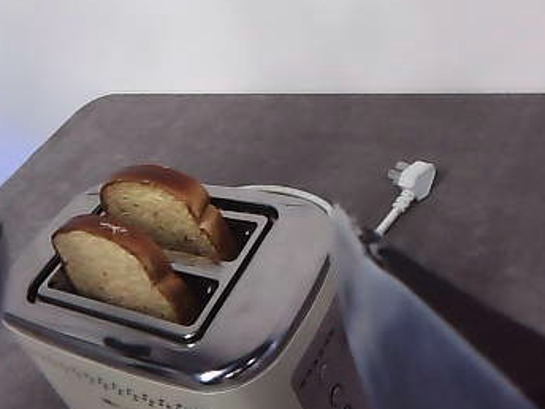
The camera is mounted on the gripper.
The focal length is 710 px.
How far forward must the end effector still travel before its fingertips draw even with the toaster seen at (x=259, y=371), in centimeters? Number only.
19.5
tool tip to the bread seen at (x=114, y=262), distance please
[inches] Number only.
13.5
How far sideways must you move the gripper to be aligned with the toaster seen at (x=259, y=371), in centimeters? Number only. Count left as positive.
-4.7
